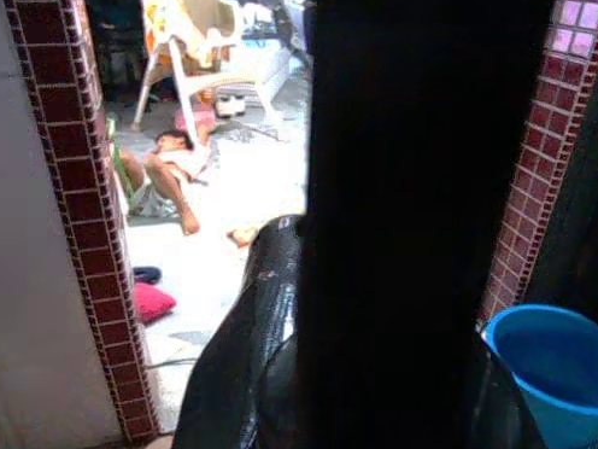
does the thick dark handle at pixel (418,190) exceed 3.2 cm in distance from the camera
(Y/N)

Y

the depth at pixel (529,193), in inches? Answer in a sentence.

Pixel (529,193) has a depth from the camera of 42.6 in.

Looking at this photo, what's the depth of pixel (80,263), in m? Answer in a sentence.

From the viewpoint of this photo, pixel (80,263) is 0.769 m away.

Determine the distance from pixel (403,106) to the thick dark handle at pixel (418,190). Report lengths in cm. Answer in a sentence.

The real-world distance between pixel (403,106) and the thick dark handle at pixel (418,190) is approximately 0.9 cm.

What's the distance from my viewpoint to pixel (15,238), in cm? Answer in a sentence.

The z-distance from the camera to pixel (15,238) is 73.0 cm.

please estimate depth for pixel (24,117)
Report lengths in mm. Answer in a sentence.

The z-distance from the camera to pixel (24,117) is 641 mm.

